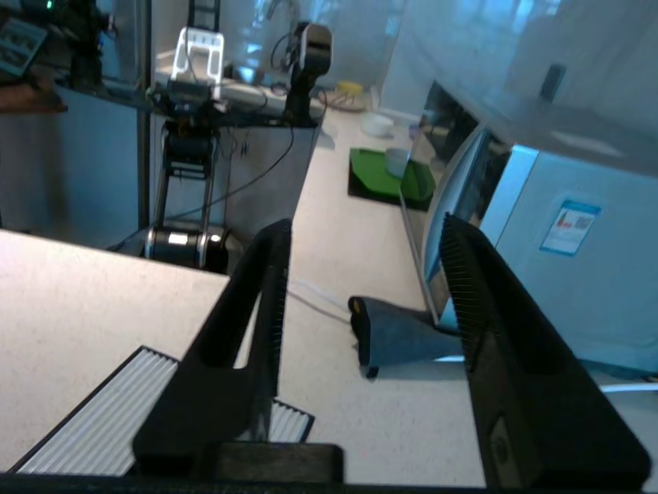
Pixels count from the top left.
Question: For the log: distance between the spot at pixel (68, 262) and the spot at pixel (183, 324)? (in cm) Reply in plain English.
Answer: It's about 20.0 cm.

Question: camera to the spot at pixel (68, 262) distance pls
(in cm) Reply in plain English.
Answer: It's roughly 59.5 cm from the lens.

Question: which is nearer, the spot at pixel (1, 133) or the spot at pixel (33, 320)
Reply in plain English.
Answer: The spot at pixel (33, 320) is nearer the lens.

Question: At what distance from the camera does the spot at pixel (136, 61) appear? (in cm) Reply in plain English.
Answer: 153.3 cm from the camera.

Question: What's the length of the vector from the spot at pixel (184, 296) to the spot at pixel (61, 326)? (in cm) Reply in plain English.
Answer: approx 14.2 cm

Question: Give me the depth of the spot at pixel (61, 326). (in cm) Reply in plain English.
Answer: About 49.8 cm.

